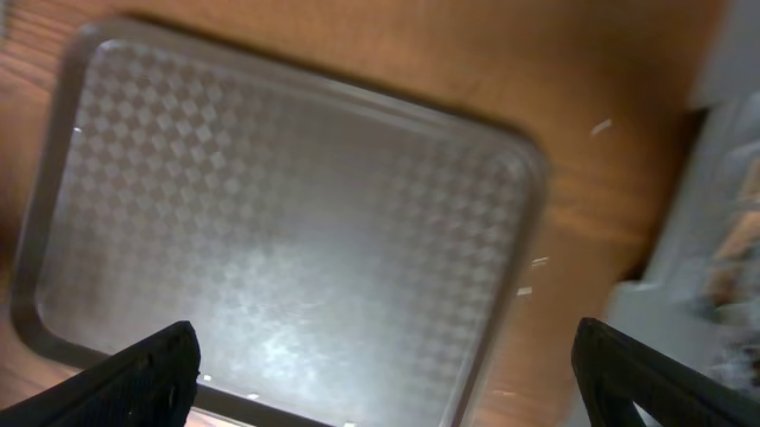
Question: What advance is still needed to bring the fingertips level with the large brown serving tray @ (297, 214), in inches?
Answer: 8.9 inches.

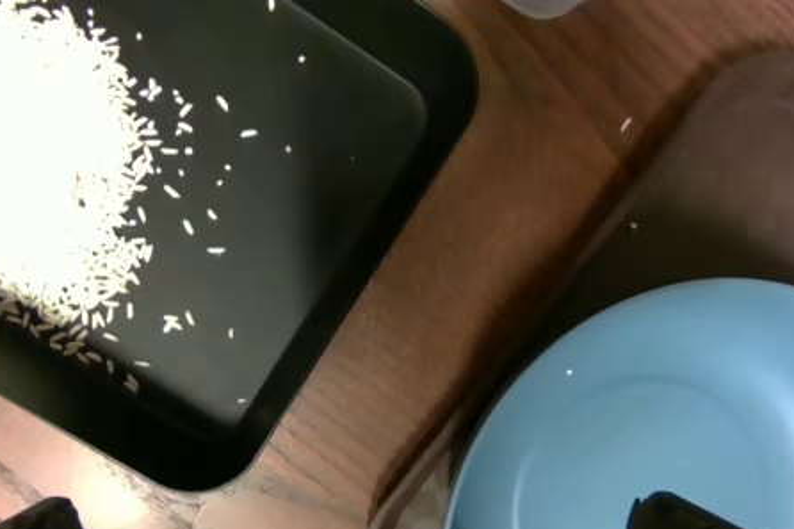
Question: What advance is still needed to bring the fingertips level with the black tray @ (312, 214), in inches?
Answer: 6.1 inches.

